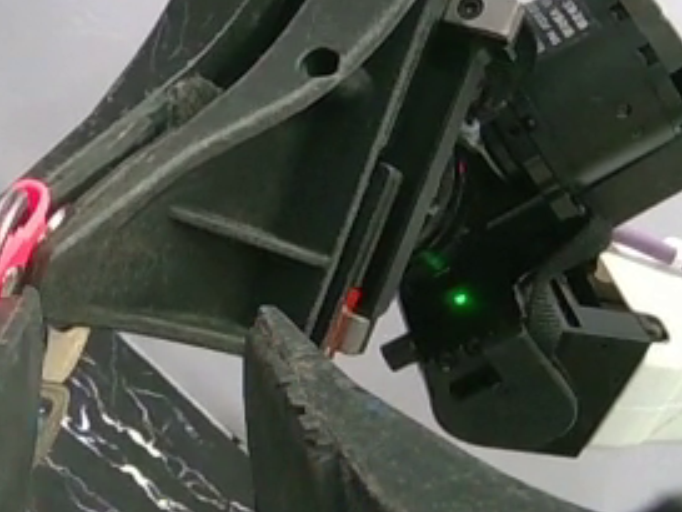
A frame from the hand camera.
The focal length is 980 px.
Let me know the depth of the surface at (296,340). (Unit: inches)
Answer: around 5 inches
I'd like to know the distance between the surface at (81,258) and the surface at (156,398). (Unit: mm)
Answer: around 589 millimeters
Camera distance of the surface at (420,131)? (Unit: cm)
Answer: around 23 centimeters
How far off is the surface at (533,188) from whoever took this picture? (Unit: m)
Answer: around 0.30 meters
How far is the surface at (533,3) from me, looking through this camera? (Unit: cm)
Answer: around 29 centimeters
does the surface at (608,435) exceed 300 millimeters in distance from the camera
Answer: yes
